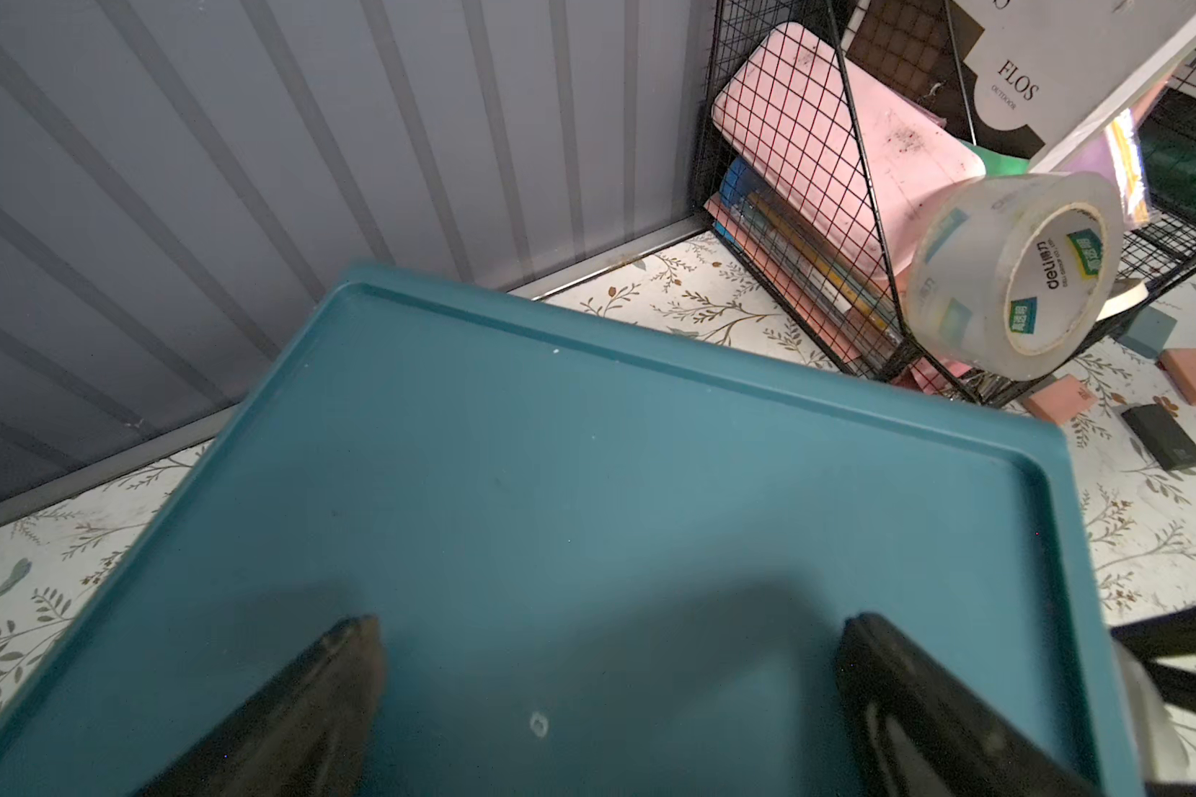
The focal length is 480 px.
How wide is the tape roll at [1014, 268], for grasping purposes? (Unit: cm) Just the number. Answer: 11.7
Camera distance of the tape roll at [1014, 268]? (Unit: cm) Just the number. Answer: 25.2
